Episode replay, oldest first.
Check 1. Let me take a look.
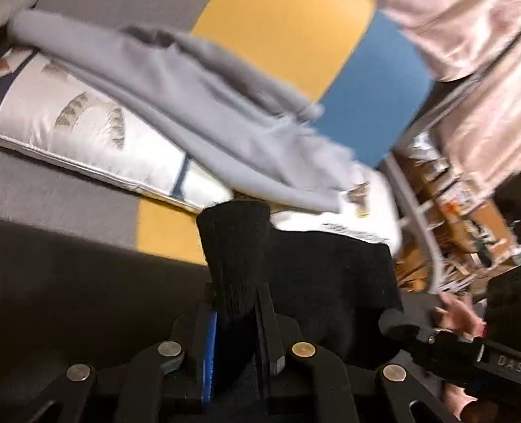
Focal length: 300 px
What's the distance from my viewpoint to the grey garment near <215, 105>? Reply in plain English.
I'd estimate 51.8 centimetres.

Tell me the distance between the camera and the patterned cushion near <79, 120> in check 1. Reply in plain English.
Maybe 36.5 centimetres.

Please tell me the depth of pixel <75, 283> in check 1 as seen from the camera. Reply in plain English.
It's about 17.7 centimetres away.

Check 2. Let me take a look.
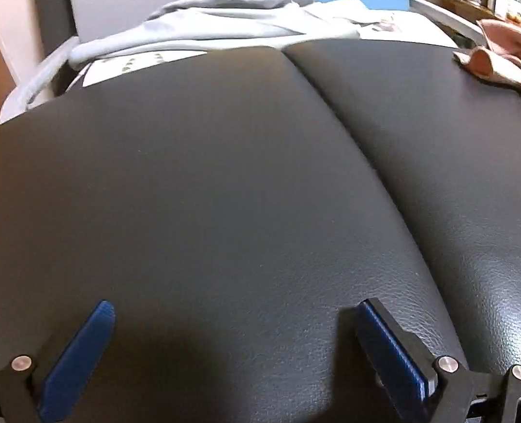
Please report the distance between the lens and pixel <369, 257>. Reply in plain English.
Somewhere near 15.0 centimetres.

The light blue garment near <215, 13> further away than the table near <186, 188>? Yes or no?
yes

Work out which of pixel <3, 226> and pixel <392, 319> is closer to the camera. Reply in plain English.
The nearer one is pixel <392, 319>.

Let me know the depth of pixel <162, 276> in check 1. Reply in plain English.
That's 22.7 centimetres.

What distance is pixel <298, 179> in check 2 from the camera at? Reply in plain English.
Around 19.0 centimetres.

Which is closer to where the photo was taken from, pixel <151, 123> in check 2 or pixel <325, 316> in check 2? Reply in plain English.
That would be pixel <325, 316> in check 2.

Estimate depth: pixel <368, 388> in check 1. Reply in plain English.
About 6.9 centimetres from the camera.

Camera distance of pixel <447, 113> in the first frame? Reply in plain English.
Depth: 105.7 centimetres.

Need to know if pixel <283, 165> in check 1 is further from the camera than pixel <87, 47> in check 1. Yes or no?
yes

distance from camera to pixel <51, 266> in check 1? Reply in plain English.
17.1 centimetres from the camera.

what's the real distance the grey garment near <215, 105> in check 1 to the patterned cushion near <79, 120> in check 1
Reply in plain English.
It's about 24.6 centimetres.

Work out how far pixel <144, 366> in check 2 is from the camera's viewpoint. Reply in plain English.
Estimated at 11.8 centimetres.

